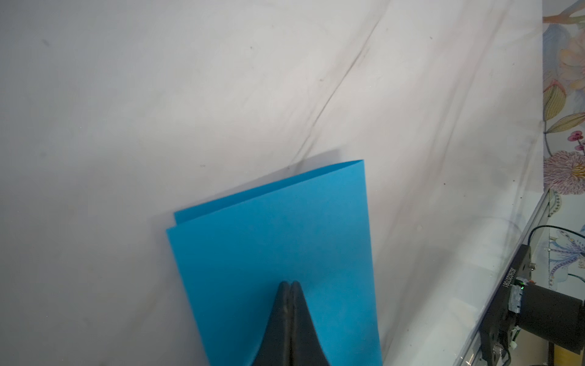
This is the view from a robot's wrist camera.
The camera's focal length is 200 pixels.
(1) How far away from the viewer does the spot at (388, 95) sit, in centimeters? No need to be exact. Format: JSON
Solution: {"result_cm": 14}
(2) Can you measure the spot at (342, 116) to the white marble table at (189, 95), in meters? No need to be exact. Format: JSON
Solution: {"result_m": 0.08}
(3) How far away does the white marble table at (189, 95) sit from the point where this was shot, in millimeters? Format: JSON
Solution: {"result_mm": 78}
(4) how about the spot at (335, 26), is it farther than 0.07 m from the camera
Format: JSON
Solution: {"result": true}
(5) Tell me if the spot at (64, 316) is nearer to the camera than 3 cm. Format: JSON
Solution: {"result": false}
